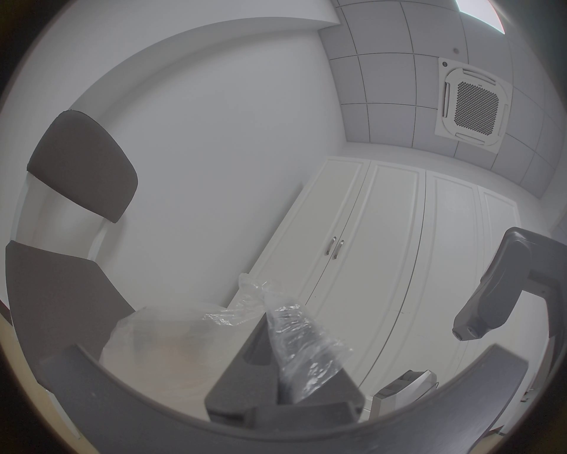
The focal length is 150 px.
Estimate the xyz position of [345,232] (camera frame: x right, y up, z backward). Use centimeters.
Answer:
(34.1, -2.7, -79.6)

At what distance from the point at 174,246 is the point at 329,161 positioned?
1.23 m

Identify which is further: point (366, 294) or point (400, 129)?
point (400, 129)

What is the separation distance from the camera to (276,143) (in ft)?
3.46

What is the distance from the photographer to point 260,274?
867 millimetres

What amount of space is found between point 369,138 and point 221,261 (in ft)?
7.88

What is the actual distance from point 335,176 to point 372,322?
923 mm

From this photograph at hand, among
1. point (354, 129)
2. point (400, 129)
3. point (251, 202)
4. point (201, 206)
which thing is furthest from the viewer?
point (354, 129)

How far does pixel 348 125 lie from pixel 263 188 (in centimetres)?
180.1

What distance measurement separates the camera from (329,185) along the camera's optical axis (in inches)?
40.16

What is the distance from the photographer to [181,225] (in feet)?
2.32

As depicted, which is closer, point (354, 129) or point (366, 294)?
point (366, 294)

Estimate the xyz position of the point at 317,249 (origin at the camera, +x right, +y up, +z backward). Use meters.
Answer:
(0.184, -0.118, -0.811)

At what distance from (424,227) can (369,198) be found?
0.35 m

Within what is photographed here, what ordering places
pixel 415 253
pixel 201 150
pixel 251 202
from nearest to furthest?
pixel 415 253
pixel 201 150
pixel 251 202

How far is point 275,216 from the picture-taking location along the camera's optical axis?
4.208 feet

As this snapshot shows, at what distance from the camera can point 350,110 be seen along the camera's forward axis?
1.66 meters

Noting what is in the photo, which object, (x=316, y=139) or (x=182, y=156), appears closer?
(x=182, y=156)

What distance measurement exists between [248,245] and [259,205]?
311mm

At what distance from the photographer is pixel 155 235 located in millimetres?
608

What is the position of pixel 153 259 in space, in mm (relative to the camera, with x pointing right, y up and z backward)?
(-657, -161, -617)

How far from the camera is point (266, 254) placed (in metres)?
0.93

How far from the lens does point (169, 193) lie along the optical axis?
613mm
